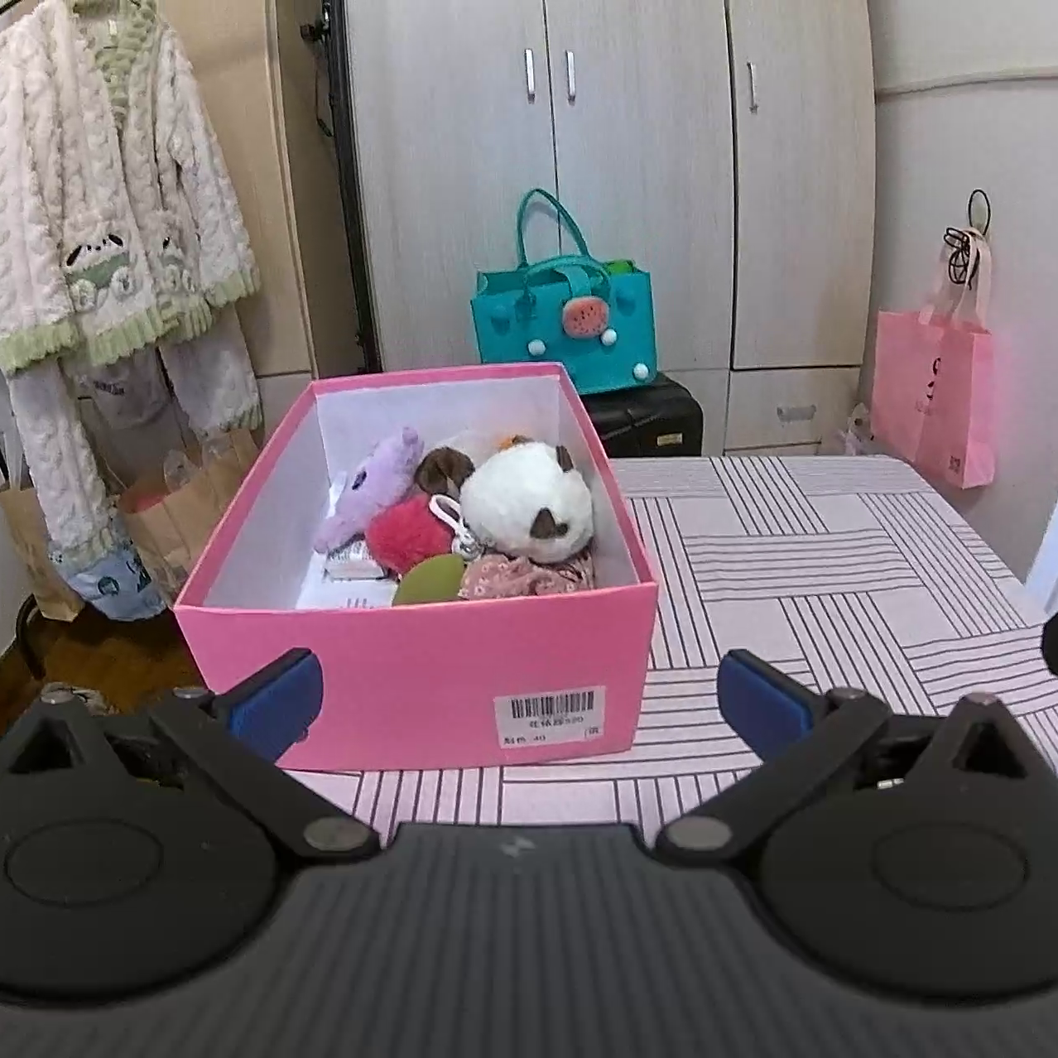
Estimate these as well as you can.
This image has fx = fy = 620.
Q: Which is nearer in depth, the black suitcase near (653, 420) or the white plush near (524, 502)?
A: the white plush
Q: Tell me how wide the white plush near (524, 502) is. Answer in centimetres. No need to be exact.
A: 7 centimetres
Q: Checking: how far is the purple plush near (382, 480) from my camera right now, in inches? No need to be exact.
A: 16 inches
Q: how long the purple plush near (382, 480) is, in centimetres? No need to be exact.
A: 10 centimetres
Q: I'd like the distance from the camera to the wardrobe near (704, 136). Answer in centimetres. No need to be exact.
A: 97 centimetres
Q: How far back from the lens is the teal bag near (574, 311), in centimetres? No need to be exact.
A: 93 centimetres
